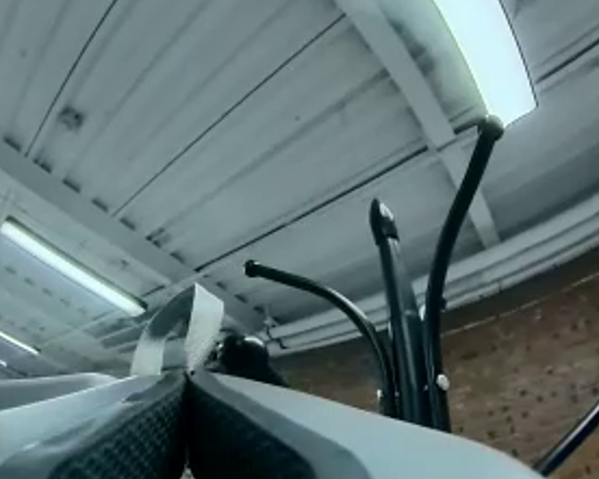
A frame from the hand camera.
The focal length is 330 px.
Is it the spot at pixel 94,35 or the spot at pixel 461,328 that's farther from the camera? The spot at pixel 461,328.
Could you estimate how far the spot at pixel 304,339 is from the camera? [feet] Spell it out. Eight feet.
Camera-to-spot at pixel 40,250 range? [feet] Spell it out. Six feet.
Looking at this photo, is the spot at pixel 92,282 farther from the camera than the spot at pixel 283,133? Yep.
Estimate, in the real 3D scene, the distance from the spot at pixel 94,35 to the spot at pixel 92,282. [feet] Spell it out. Five feet.
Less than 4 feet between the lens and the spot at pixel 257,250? Nope.
